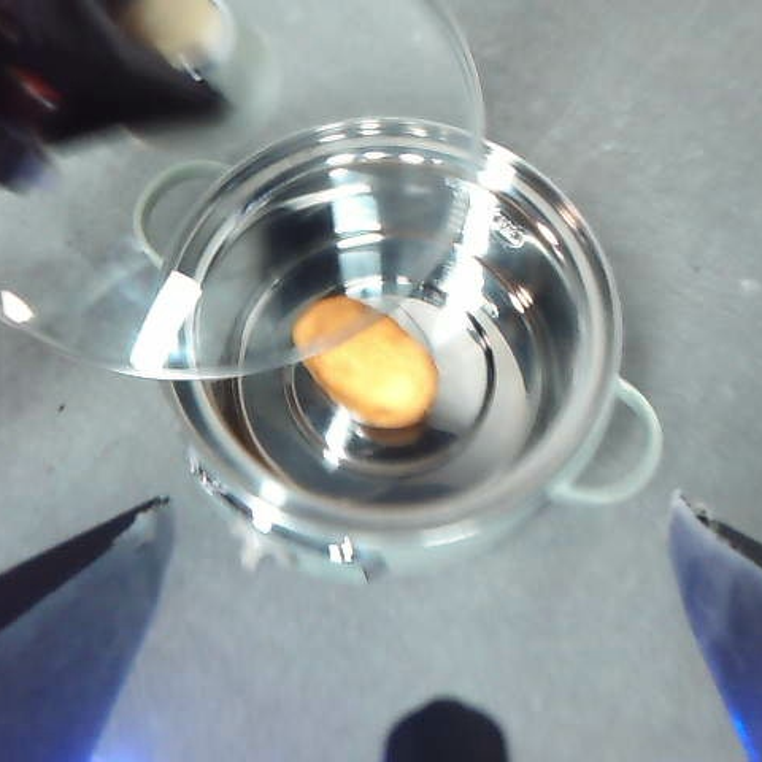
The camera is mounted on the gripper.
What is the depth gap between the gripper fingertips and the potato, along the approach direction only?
~0.250m.
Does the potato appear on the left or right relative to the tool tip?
Left.
